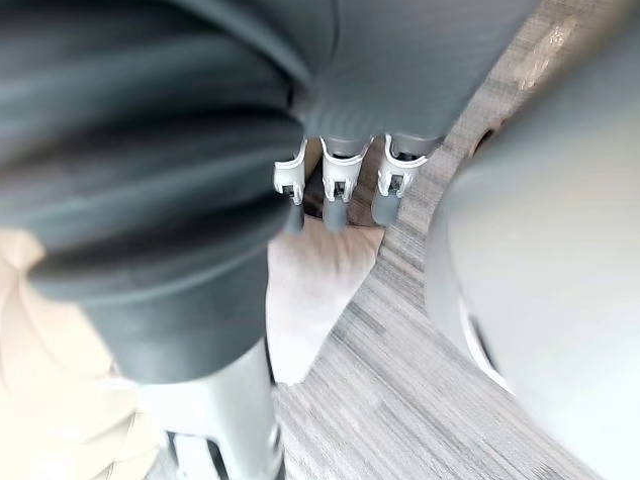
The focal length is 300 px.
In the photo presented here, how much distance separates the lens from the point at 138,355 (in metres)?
0.06

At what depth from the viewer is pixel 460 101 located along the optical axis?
0.09 metres

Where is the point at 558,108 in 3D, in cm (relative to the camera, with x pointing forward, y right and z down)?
(8.4, 6.4, -3.5)

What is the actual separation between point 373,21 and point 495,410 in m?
0.66

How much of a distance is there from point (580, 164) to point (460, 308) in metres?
0.05

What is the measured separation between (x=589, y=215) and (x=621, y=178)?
10 mm

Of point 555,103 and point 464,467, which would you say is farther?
point 464,467

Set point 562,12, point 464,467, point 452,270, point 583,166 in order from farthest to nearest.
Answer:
point 464,467
point 562,12
point 452,270
point 583,166

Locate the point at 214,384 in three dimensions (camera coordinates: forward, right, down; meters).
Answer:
(0.062, -0.022, 0.030)

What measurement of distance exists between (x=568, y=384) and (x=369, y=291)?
56.5 centimetres

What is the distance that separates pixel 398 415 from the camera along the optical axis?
62.4 cm

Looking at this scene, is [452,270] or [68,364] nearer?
[452,270]

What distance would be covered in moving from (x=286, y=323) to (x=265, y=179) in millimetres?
478

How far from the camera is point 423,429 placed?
60.0cm

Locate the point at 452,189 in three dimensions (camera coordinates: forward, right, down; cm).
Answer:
(10.7, 4.6, -1.7)

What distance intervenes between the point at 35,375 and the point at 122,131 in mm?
673

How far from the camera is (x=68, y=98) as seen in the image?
3.7 centimetres

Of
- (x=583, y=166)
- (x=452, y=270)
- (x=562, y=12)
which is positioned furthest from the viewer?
(x=562, y=12)

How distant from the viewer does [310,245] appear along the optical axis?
0.49 meters

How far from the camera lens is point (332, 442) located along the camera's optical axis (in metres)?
0.70

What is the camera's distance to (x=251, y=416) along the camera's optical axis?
0.07m

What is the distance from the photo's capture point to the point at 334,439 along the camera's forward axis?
70.1cm

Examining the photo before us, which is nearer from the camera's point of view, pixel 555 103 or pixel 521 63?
pixel 555 103
